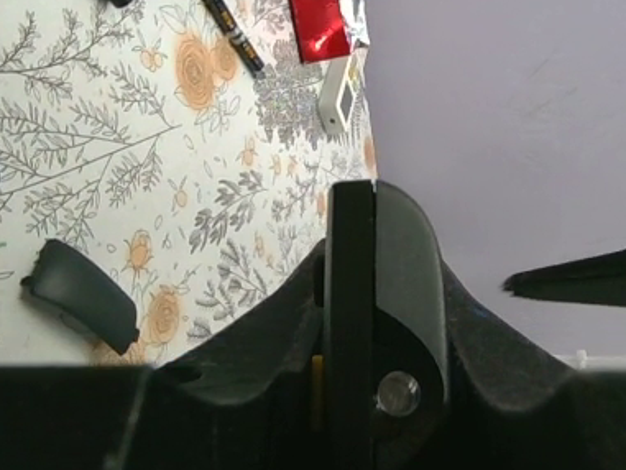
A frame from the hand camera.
### What depth does the camera see pixel <421, 2> at? In mm, please. Roughly is fine.
720

### Can you tell if pixel <340, 411> is closer to the camera than pixel <610, 212>? Reply YES or NO.
YES

### Find the real distance, not the image one, between pixel <359, 194> and pixel <610, 212>. In mm, please. Roughly is fine.
738

### Of pixel <109, 224> and pixel <199, 184>, is the latter farther from the camera? Reply YES or NO.
YES

### how far away is pixel <299, 160> from the camera in this shot
In mm, please. Roughly is fine.
528

### How far away does pixel <359, 194> sit from the point where this was shot? In mm, please. Roughly is fine.
73

